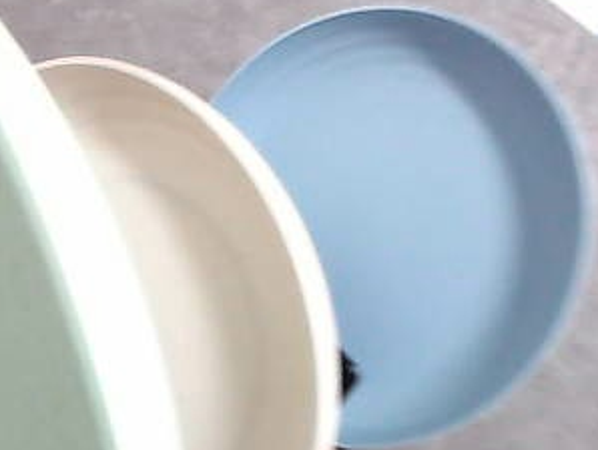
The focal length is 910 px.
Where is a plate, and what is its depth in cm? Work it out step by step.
Location: (420, 145)
Endpoints: (354, 10), (499, 397)
Apparent size = sqrt((499 - 354)**2 + (397 - 10)**2) = 413 px
True size ~ 18.6 cm
Depth = focal length * true size / apparent size = 910 * 18.6 / 413 = 41.0 cm
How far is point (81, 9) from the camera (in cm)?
66.2
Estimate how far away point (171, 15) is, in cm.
69.1
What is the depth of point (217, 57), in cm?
67.0
